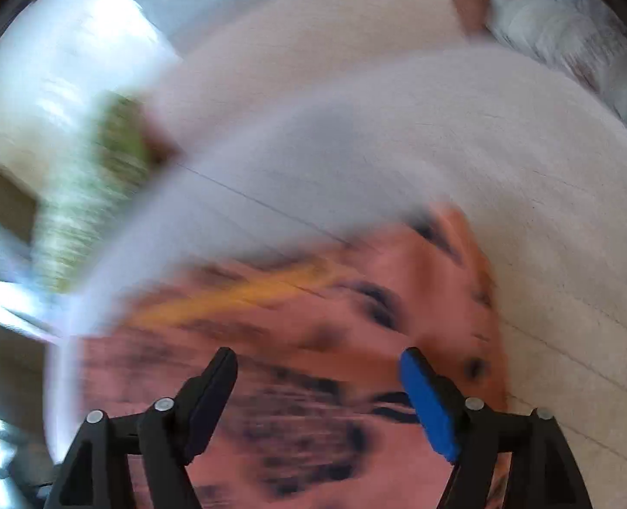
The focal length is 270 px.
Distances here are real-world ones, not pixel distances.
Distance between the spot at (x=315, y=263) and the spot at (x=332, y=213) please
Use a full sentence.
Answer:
The actual distance between the spot at (x=315, y=263) and the spot at (x=332, y=213) is close to 4.7cm.
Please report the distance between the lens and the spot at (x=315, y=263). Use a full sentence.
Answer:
The z-distance from the camera to the spot at (x=315, y=263) is 17.9cm.
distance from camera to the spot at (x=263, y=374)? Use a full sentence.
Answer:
The distance from the camera to the spot at (x=263, y=374) is 15.3cm.
